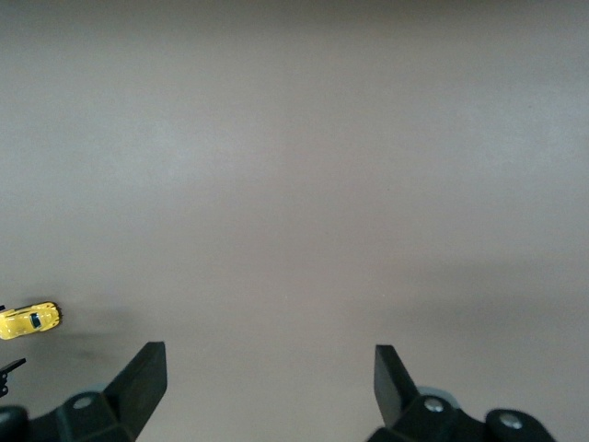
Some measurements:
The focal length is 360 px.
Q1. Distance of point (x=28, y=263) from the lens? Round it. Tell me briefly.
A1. Roughly 24 inches from the viewpoint.

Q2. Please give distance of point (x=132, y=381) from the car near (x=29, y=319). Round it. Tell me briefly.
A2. Best guess: 24 inches.

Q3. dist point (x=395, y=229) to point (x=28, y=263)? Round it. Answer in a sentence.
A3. They're about 25 inches apart.

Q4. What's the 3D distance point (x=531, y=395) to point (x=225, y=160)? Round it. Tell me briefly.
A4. About 25 inches.

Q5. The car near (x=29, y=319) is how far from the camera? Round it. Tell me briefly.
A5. Looks like 23 inches.

